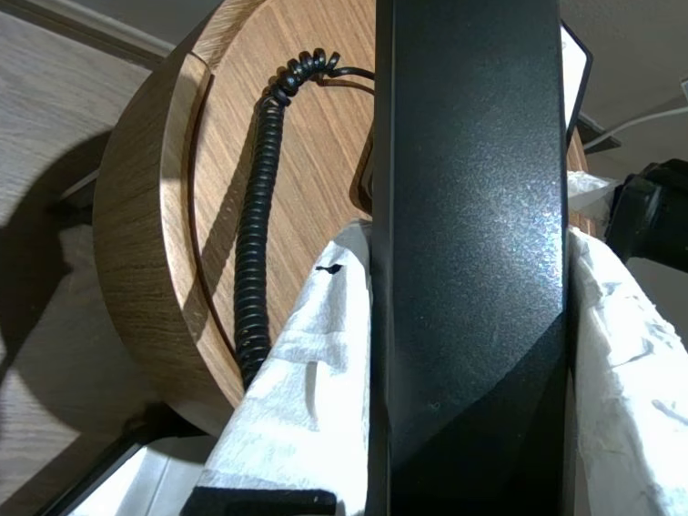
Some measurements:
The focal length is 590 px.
Prompt: Depth of point 8,493 from the viewer? A rough figure will do. Write numbers in words.
Response: Eighty-one centimetres

Prompt: Work out which of point 43,305 and point 547,37 is closer to the camera.
Response: Point 547,37

Prompt: Does point 123,304 or point 136,389 sit farther from the camera?
Response: Point 136,389

Prompt: Could you estimate how far point 149,477 is from the camera? A rough figure will do. Write numbers in words.
Response: Sixty-five centimetres

